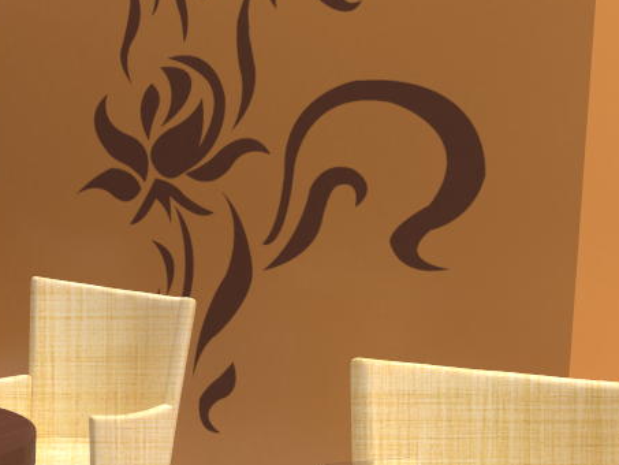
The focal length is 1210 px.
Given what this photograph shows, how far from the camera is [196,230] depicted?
15.2 feet

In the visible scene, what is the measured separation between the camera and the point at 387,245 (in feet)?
13.1

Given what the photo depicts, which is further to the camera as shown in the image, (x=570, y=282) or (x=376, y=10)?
(x=376, y=10)

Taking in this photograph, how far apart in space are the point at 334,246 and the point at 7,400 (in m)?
1.23

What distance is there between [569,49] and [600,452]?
1235 millimetres

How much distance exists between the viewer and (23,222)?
543cm

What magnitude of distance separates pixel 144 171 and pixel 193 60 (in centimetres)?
51

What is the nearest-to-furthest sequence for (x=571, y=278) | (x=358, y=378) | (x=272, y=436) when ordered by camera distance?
(x=358, y=378), (x=571, y=278), (x=272, y=436)

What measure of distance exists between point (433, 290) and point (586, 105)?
75 cm

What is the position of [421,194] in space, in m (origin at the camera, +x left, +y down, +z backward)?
(-0.35, -0.12, -3.89)

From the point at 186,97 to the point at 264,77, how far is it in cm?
43

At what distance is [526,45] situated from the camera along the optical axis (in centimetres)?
363

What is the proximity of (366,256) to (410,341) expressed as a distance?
323 millimetres

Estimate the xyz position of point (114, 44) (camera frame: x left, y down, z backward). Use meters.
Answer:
(0.80, -0.77, -4.95)

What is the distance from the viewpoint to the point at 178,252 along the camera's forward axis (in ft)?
15.4

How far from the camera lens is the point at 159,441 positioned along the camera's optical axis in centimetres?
374

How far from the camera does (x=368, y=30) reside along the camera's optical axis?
4.03 metres

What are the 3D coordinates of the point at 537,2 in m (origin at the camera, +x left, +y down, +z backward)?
(-0.65, -0.66, -3.60)

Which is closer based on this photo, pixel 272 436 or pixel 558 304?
pixel 558 304

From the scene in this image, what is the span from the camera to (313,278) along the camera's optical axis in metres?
4.21

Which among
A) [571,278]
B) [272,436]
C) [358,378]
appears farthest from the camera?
[272,436]

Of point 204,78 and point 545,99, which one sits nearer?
point 545,99

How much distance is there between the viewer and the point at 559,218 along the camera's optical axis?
3.56 m
